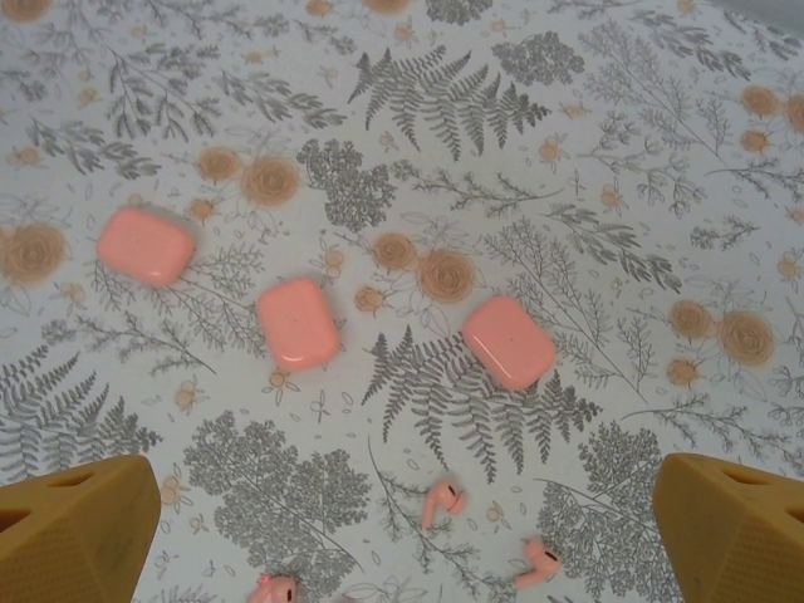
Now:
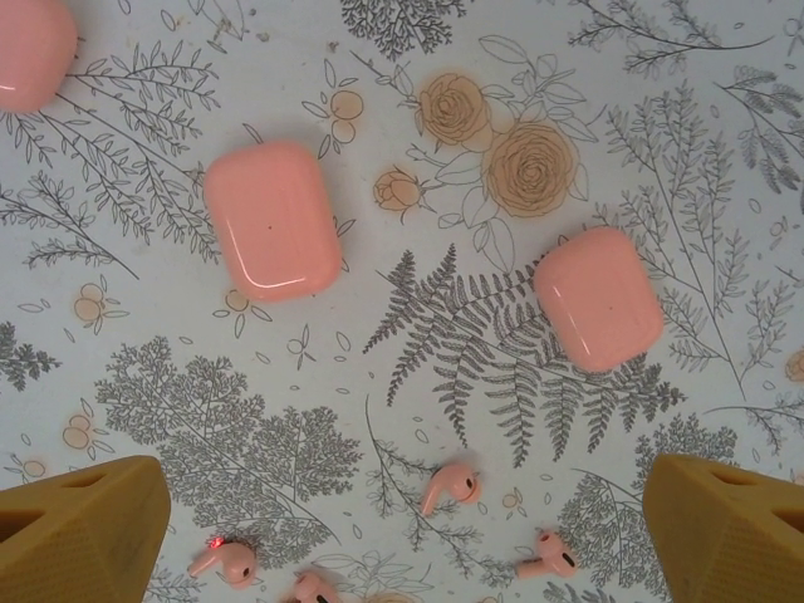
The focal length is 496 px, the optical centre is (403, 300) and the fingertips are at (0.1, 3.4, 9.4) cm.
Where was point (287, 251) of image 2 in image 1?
[305, 334]
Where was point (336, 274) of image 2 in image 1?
[337, 349]
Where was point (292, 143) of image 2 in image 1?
[304, 278]
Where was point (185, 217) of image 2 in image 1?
[245, 333]
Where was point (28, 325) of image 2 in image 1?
[146, 414]
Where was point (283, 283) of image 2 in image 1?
[304, 356]
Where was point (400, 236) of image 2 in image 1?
[374, 325]
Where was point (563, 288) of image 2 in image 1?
[479, 335]
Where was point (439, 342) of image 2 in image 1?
[411, 390]
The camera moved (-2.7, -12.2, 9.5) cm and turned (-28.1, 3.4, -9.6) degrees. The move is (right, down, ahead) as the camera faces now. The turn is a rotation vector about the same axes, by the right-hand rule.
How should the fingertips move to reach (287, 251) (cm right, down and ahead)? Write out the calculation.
In image 1: (305, 334)
Lens distortion: small
Corrected for the turn = (305, 334) rotated by (28.1, -3.4, 9.6) degrees = (279, 54)
Shift in y = 54 - 251 = -197 px
Pixels from centre = 54 - 300 = -246 px
Depth = (focal length * move down - pixels from centre * move ahead) / shift = (496 * (-12.2) - (-246) * 9.5) / (-197) = (-6051.2 - (-2337)) / (-197) = -3714.2 / (-197) = 18.9 cm
Right of the camera = (x - centre x) * depth / focal length = (287 - 403) * 18.9 / 496 = -4.4 cm
Down from the camera = (y - centre y) * depth / focal length = (251 - 300) * 18.9 / 496 = -1.9 cm
From the fingertips = (right, down, depth) - fingertips = (-4.4, -1.9, 18.9) - (0.1, 3.4, 9.4) = (-4.5, -5.3, 9.5) cm
Between the fingers? no
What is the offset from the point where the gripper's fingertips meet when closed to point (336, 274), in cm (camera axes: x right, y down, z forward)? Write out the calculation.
In image 1: (337, 349)
Lens distortion: small
Corrected for the turn = (337, 349) rotated by (28.1, -3.4, 9.6) degrees = (314, 79)
Shift in y = 79 - 274 = -195 px
Pixels from centre = 79 - 300 = -221 px
Depth = (focal length * move down - pixels from centre * move ahead) / shift = (496 * (-12.2) - (-221) * 9.5) / (-195) = (-6051.2 - (-2099.5)) / (-195) = -3951.7 / (-195) = 20.3 cm
Right of the camera = (x - centre x) * depth / focal length = (336 - 403) * 20.3 / 496 = -2.7 cm
Down from the camera = (y - centre y) * depth / focal length = (274 - 300) * 20.3 / 496 = -1.1 cm
From the fingertips = (right, down, depth) - fingertips = (-2.7, -1.1, 20.3) - (0.1, 3.4, 9.4) = (-2.8, -4.5, 10.9) cm
Between the fingers? no
